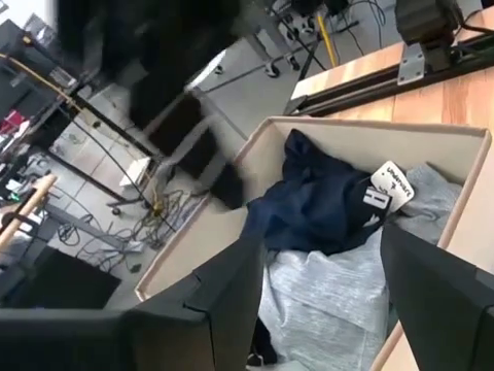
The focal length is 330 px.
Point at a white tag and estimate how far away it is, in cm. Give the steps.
Location: (386, 191)
Edge pixels: (379, 167), (405, 203)
Size in pixels = sqrt((405 - 379)^2 + (203 - 167)^2) = 44 px
Real size: about 4.7 cm
Distance = focal length * real size / size in pixels = 330 * 4.7 / 44 = 35.2 cm
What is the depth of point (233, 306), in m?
0.072
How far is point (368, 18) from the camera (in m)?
2.600
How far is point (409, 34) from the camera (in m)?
0.553
